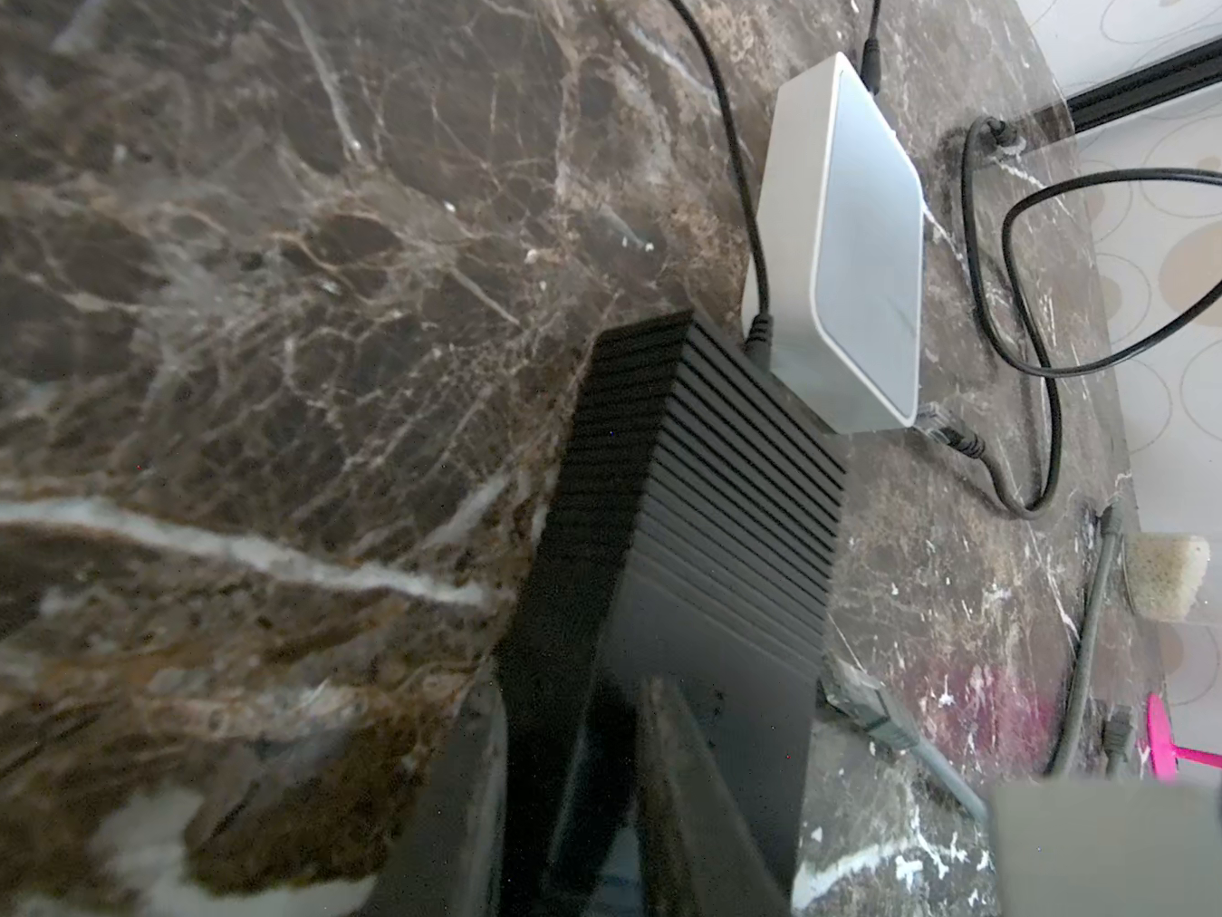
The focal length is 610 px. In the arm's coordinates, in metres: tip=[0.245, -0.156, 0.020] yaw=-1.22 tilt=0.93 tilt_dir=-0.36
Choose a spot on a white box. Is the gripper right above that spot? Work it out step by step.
White box: at (843, 198)
Spot straight below the gripper: (560, 726)
Offset right in the image ~ 0.112 m
Offset up in the image ~ 0.115 m
Image right, in the arm's axes = (cos(yaw), sin(yaw)) = (cos(-1.22), sin(-1.22)) = (0.344, -0.939)
Image up, in the arm's axes = (-sin(yaw), cos(yaw)) = (0.939, 0.344)
Move = offset right * image right + offset up * image up = 0.112 * (0.344, -0.939) + 0.115 * (0.939, 0.344) = (0.147, -0.066) m
New position = tip + move = (0.245, -0.156) + (0.147, -0.066) = (0.392, -0.222) m
Length of the move = sqrt(0.147**2 + (-0.066)**2) = 0.161 m
Lined up (within 0.02 m)? 0.161 >= 0.02, so no
